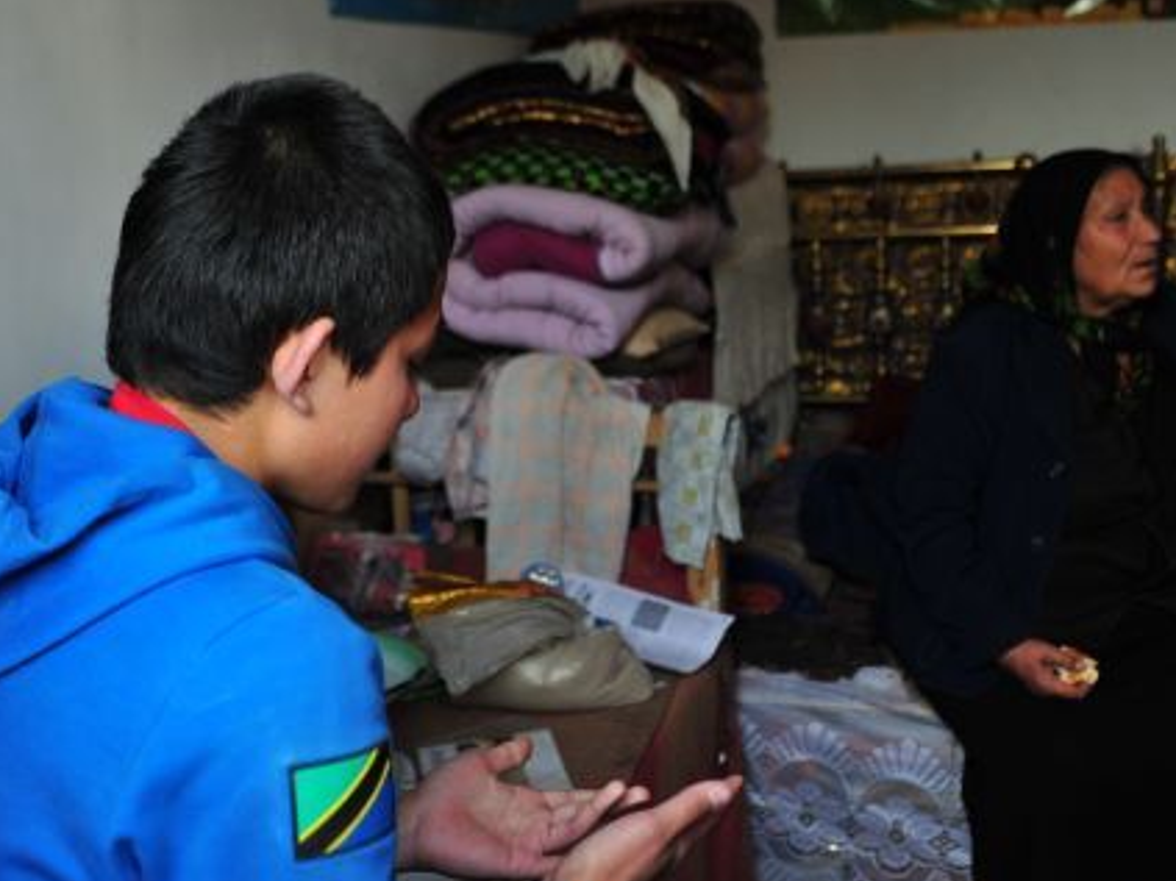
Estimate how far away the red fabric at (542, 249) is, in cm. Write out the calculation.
Opposite edges: (466, 246), (599, 255)
Physical size ~ 25.4 cm
Size in the image = sqrt((599 - 466)**2 + (255 - 246)**2) = 133 px
Focal length ~ 1390 px
Distance from the camera = focal length * physical size / size in the image = 1390 * 25.4 / 133 = 265.5 cm
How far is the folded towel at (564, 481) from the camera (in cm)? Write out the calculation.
Opposite edges: (564, 356), (565, 572)
Physical size ~ 36.7 cm
Size in the image = sqrt((565 - 564)**2 + (572 - 356)**2) = 216 px
Distance from the camera = focal length * physical size / size in the image = 1390 * 36.7 / 216 = 236.2 cm
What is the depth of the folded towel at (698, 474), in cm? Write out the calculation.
Opposite edges: (699, 400), (697, 568)
Physical size ~ 27.6 cm
Size in the image = sqrt((699 - 697)**2 + (568 - 400)**2) = 168 px
Distance from the camera = focal length * physical size / size in the image = 1390 * 27.6 / 168 = 228.4 cm
